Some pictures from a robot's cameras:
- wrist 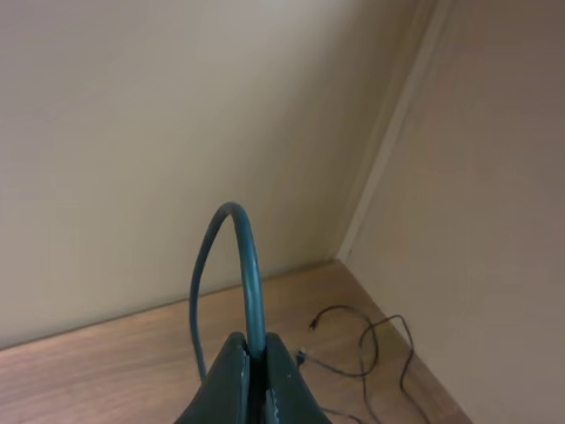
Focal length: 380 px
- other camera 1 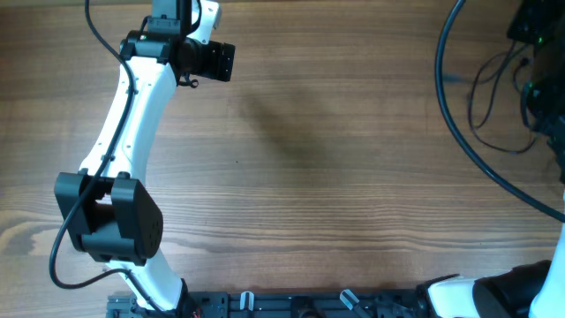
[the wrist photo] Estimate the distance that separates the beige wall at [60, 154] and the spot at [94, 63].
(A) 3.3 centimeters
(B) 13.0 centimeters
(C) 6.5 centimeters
B
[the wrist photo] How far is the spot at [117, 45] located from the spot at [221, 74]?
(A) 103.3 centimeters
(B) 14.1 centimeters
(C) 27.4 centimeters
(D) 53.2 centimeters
B
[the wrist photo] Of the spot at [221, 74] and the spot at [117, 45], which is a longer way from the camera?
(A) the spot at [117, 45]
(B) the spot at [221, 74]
B
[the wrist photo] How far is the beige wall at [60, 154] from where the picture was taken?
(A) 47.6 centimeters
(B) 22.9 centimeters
A
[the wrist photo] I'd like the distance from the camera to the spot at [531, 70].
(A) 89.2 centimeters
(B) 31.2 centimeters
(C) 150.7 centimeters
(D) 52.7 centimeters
D
